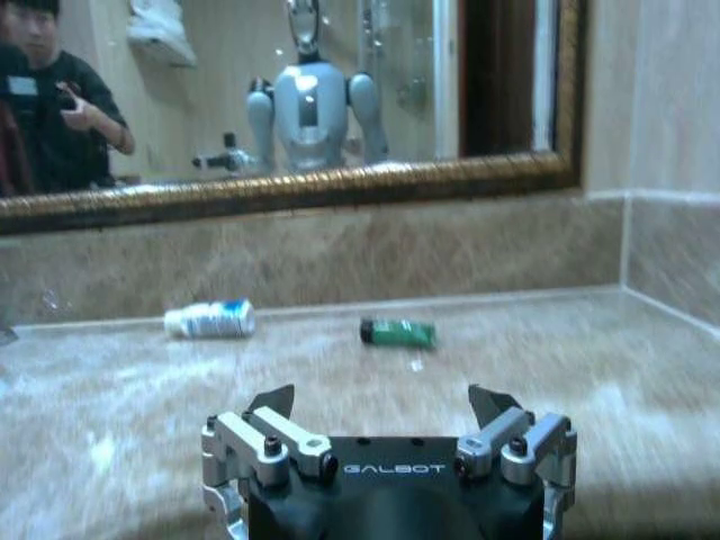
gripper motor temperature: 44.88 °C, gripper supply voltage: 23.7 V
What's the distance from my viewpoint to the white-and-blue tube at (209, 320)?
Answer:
approx. 0.553 m
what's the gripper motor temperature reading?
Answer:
the gripper motor temperature is 44.88 °C.
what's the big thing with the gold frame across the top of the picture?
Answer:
a mirror
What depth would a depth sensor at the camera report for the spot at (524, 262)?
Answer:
approx. 0.635 m
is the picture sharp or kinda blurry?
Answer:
kinda blurry
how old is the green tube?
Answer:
can't tell from the photo
